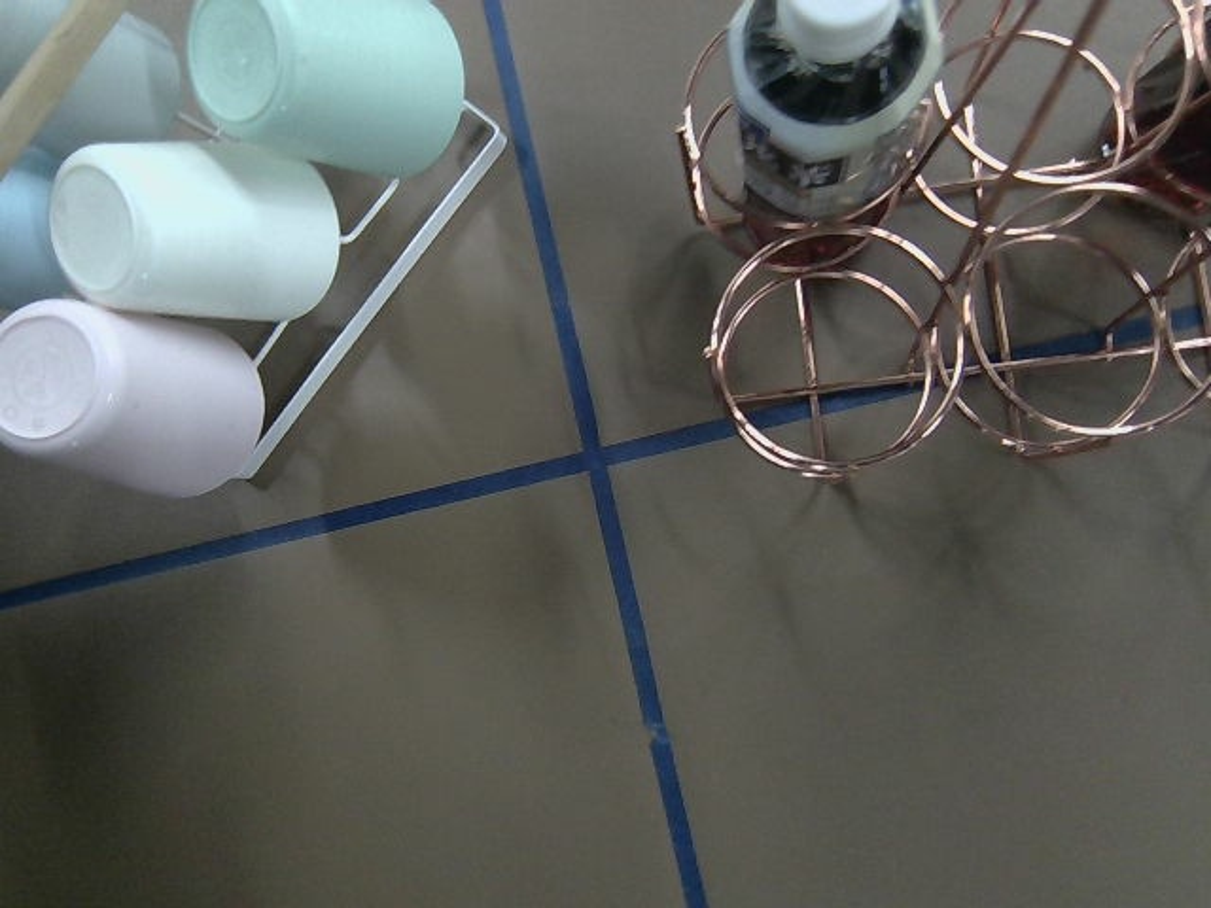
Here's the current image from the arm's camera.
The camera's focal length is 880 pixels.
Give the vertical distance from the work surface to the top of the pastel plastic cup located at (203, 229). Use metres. 0.167
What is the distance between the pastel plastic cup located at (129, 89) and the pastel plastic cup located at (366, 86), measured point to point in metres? 0.129
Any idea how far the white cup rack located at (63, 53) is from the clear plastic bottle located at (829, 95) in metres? 0.259
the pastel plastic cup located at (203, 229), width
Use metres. 0.063
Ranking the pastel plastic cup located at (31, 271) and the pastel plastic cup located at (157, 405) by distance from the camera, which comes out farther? pastel plastic cup located at (31, 271)
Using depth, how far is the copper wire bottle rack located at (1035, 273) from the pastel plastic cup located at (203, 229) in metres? 0.354
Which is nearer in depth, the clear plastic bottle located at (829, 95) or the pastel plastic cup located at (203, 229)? clear plastic bottle
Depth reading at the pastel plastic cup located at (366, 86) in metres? 0.319
